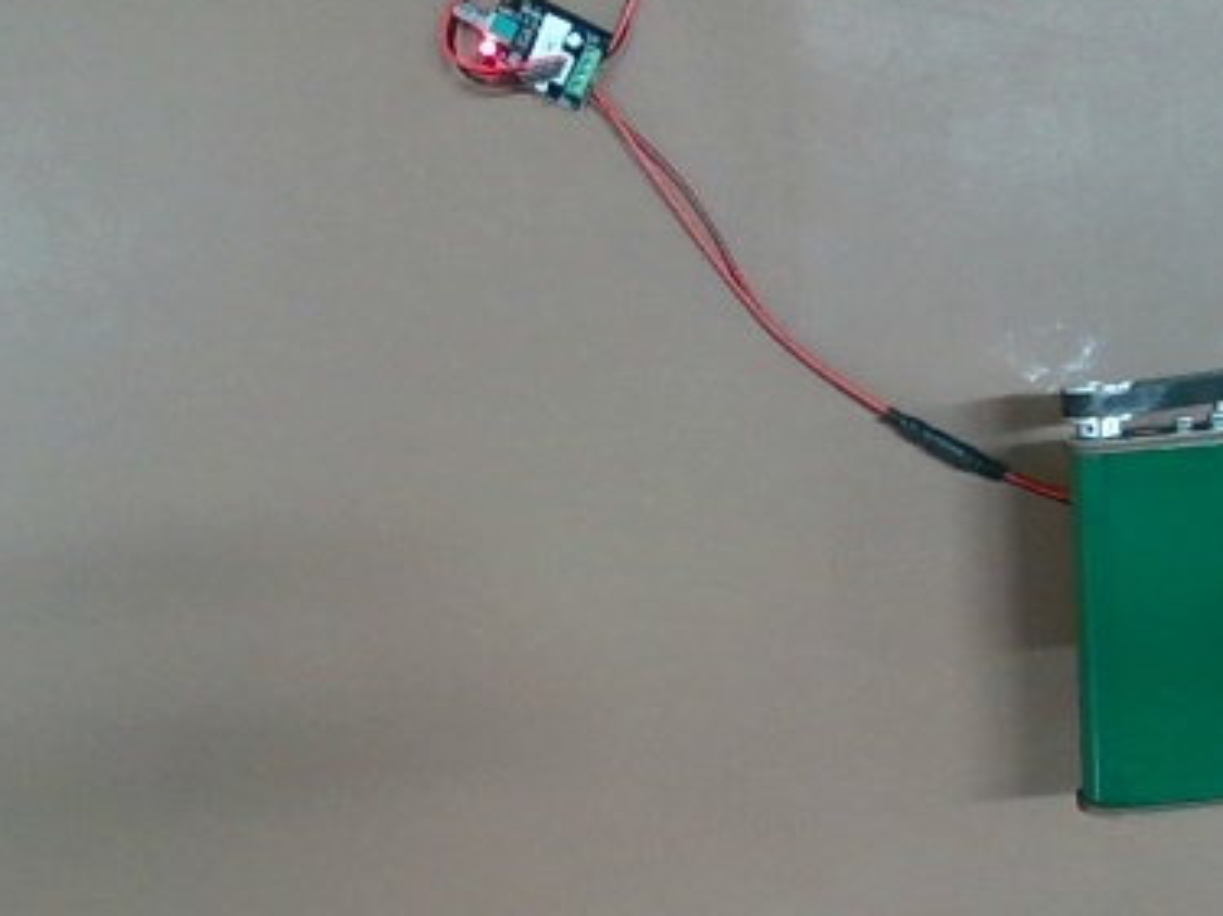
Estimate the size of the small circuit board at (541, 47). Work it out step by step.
Actual size: about 5.0 cm
Edges: (484, 20), (593, 72)
Apparent size = sqrt((593 - 484)^2 + (72 - 20)^2) = 121 px
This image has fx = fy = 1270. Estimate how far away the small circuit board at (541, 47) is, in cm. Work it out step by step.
Distance = focal length * actual size / apparent size = 1270 * 5.0 / 121 = 52.5 cm
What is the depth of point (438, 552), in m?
0.58
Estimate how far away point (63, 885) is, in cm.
60.9
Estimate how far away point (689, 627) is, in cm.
58.2
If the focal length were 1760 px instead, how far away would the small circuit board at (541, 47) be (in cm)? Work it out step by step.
Distance = focal length * actual size / apparent size = 1760 * 5.0 / 121 = 72.7 cm
